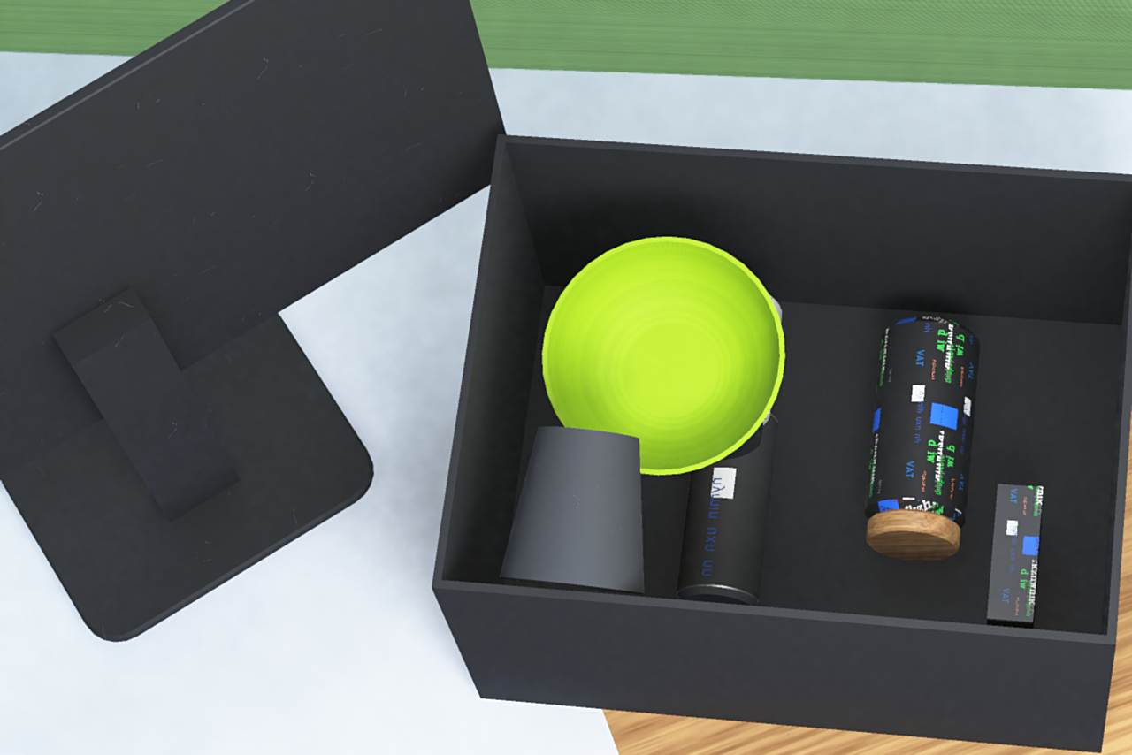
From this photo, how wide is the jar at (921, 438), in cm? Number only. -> 6
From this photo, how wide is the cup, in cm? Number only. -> 7
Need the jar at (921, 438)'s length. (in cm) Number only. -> 16
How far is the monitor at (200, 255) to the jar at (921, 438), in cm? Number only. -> 48
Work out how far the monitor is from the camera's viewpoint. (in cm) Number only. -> 203
